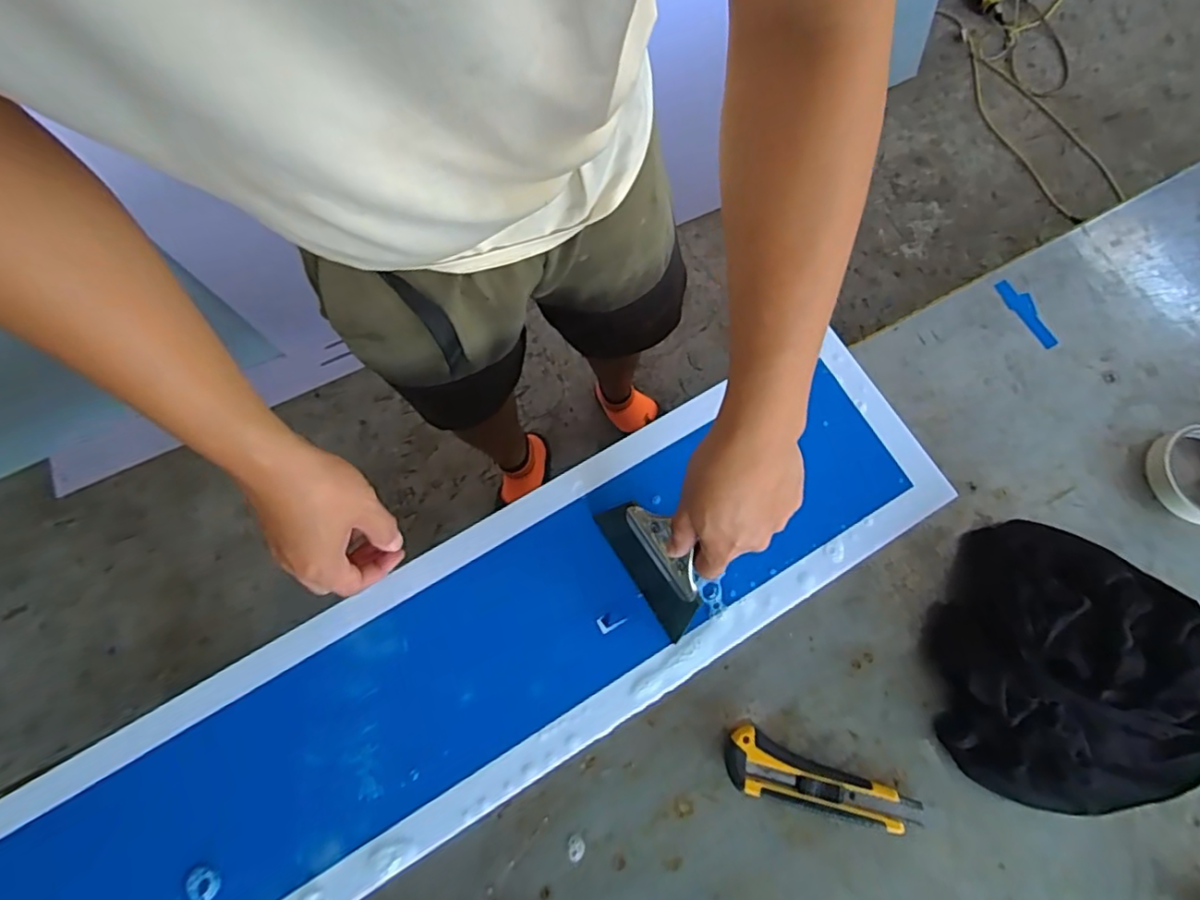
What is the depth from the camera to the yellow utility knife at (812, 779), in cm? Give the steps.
Edges: (726, 738), (921, 825)
Real span parallel to the image plane ≈ 16.2 cm
Span in the image = √((921 − 726)² + (825 − 738)²) = 214 px
Focal length ≈ 600 px
Depth = focal length × real span ÷ span in the image = 600 × 16.2 ÷ 214 = 45.4 cm
